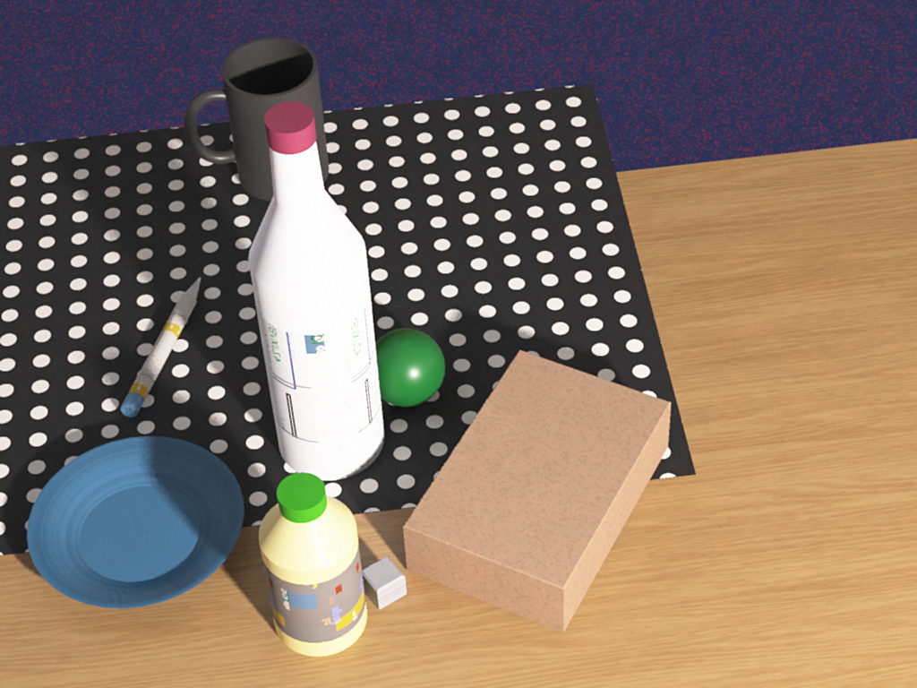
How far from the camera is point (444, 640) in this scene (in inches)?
48.66

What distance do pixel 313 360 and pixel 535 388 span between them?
169 millimetres

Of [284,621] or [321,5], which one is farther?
[321,5]

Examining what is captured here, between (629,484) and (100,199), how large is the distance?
535 mm

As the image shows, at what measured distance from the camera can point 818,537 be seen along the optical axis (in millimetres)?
1282

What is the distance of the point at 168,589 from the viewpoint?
1251 mm

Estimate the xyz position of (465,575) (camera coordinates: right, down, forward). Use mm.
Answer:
(4, 153, 1243)

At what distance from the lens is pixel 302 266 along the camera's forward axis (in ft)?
3.894

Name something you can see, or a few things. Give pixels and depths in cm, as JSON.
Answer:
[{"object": "plate", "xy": [135, 522], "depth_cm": 130.6}, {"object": "marker", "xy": [160, 351], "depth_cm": 140.5}]

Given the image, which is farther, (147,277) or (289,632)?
(147,277)

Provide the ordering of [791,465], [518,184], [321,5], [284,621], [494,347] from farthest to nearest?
[321,5], [518,184], [494,347], [791,465], [284,621]

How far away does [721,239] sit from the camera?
148.4 cm

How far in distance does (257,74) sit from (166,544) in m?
0.425

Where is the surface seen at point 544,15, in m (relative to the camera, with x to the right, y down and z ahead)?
(0.124, -0.476, 2.730)

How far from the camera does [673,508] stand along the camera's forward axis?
130.3cm

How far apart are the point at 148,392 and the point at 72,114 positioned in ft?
4.319

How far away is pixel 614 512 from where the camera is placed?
125.7 centimetres

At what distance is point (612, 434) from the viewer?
4.214 ft
